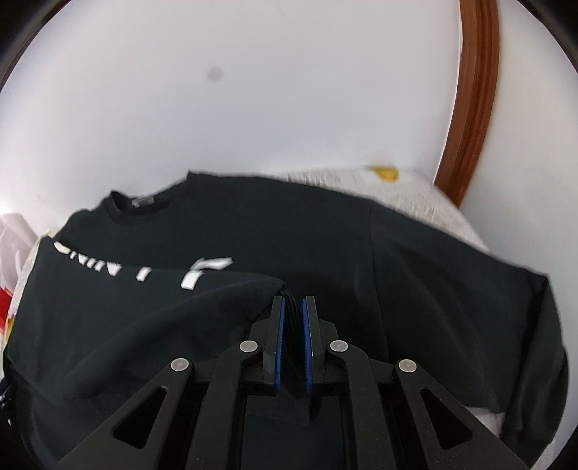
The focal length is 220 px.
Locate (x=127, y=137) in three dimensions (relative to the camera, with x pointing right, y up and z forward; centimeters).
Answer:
(-25.2, 16.3, 23.6)

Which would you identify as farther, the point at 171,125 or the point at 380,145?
the point at 380,145

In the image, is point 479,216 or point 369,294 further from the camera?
point 479,216

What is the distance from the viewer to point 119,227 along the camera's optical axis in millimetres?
239

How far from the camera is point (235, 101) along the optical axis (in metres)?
0.249

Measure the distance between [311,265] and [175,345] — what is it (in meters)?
0.129

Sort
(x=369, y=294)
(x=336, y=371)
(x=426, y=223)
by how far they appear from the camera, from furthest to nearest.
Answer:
1. (x=426, y=223)
2. (x=369, y=294)
3. (x=336, y=371)

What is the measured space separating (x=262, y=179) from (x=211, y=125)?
11.2 centimetres

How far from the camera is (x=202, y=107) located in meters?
0.244

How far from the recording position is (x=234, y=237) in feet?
0.748

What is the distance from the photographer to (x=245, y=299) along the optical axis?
0.430 ft

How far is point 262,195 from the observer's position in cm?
26.9

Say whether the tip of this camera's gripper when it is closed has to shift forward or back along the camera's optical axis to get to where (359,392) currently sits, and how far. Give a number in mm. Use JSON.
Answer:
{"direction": "back", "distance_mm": 75}

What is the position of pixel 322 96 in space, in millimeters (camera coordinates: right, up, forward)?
(40, 211, 263)

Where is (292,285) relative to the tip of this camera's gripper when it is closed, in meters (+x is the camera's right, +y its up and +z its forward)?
(-0.003, 0.003, 0.052)

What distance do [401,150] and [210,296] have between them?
0.381 meters

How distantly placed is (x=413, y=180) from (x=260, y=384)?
1.206ft

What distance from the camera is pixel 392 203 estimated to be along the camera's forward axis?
0.277 metres

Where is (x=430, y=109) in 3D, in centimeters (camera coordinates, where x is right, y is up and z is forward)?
(24.3, 24.0, 28.4)

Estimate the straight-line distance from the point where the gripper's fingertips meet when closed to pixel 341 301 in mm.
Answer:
50

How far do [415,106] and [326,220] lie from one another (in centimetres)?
27.6

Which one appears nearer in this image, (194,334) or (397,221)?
(194,334)

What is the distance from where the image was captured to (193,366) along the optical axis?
6.5cm

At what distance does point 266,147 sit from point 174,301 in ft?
0.840

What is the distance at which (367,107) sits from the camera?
280 millimetres

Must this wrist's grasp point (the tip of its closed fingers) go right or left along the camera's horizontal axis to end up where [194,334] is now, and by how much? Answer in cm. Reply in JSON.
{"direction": "left", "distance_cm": 6.5}

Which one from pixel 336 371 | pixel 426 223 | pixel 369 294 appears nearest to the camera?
pixel 336 371
